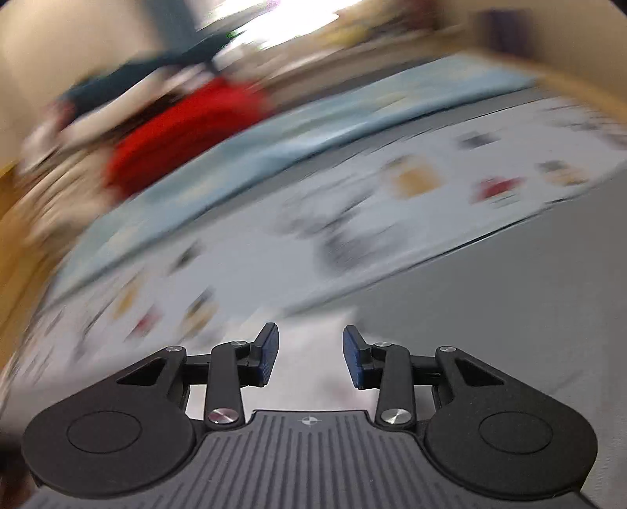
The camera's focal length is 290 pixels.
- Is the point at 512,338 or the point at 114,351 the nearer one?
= point at 512,338
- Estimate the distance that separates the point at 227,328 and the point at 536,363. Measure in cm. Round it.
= 36
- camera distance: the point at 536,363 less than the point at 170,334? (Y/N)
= Y
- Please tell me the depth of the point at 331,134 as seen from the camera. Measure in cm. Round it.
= 66
